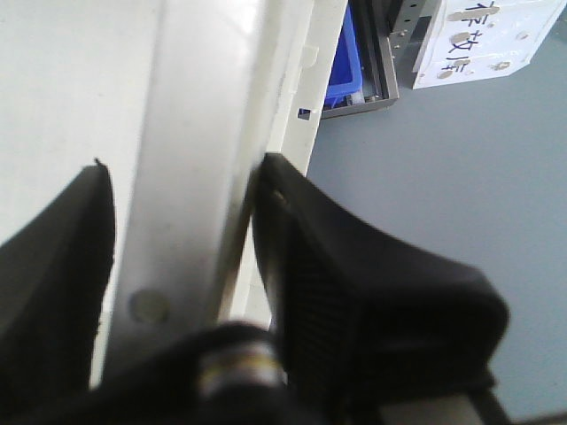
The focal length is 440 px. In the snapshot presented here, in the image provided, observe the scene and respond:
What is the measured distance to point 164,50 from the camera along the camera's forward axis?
0.256 feet

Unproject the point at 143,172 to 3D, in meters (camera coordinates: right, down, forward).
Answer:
(-0.025, -0.005, 0.081)

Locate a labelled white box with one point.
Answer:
(478, 35)

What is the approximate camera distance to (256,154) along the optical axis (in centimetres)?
10.9

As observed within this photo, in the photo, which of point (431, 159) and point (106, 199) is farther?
point (431, 159)

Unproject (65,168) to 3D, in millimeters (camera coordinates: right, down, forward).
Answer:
(-149, -20, 305)

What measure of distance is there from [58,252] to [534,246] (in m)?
1.087

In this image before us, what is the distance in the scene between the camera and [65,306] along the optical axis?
0.262 feet

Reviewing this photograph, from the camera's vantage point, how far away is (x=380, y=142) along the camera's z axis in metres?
1.054

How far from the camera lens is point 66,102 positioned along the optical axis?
0.988ft

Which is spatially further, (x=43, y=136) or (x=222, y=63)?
(x=43, y=136)

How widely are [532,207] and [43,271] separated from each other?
1.092m

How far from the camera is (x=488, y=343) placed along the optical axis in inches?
2.46

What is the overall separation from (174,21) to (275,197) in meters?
0.044

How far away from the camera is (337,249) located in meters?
0.074

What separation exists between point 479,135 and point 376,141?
233mm

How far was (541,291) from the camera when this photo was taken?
38.15 inches

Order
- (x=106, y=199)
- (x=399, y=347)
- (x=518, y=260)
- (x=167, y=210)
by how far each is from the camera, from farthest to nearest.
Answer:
(x=518, y=260)
(x=106, y=199)
(x=167, y=210)
(x=399, y=347)
